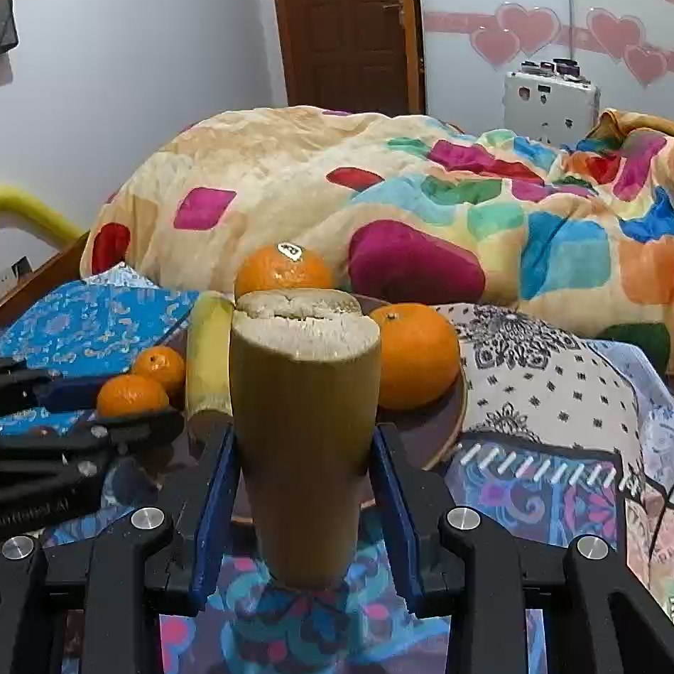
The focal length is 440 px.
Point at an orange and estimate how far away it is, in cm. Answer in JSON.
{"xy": [420, 363], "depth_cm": 21.4}
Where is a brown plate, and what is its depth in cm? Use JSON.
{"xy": [428, 430], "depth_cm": 21.3}
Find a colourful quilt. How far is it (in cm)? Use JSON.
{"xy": [658, 241], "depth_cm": 41.0}
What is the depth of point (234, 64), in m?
2.14
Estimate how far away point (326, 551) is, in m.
0.12
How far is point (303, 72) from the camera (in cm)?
243.0
